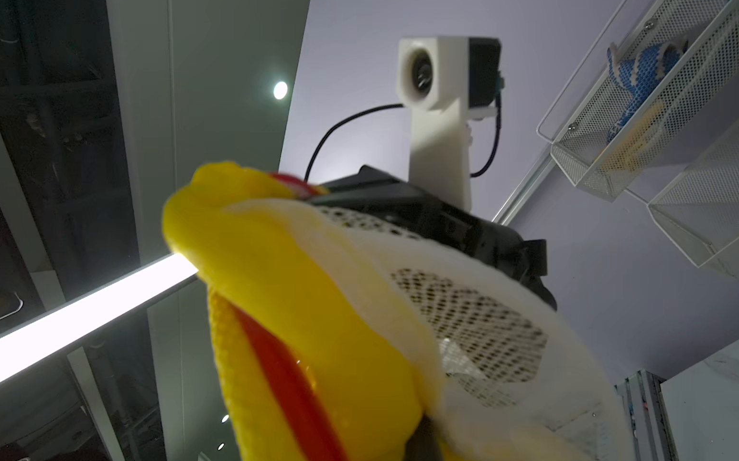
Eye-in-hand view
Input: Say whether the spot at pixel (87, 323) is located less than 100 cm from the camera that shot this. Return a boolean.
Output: True
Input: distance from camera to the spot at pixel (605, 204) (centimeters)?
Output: Its depth is about 51.4 cm.
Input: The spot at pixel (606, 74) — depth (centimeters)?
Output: Its depth is about 44.2 cm.
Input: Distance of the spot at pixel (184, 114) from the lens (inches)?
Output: Estimated at 77.9 in.
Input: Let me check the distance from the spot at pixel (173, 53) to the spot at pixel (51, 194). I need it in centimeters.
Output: Just about 101.4 cm.
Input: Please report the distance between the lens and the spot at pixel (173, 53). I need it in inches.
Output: The depth is 68.7 in.
